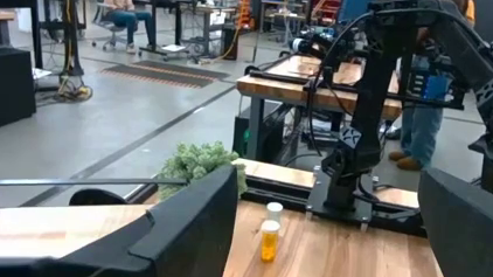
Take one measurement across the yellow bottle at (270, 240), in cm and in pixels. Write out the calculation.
True span ≈ 6.8 cm
Endpoints: (270, 220), (270, 261)
Span in pixels = 261 − 220 = 41 px
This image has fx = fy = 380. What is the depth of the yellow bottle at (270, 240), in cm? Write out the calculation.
Distance from the camera = focal length × true span ÷ span in pixels = 380 × 6.8 ÷ 41 = 63.0 cm
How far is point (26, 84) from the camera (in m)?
3.019
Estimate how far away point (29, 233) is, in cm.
38.2
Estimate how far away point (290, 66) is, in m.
2.085
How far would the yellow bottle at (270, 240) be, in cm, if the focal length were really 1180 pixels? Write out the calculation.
Distance from the camera = focal length × true span ÷ span in pixels = 1180 × 6.8 ÷ 41 = 195.7 cm
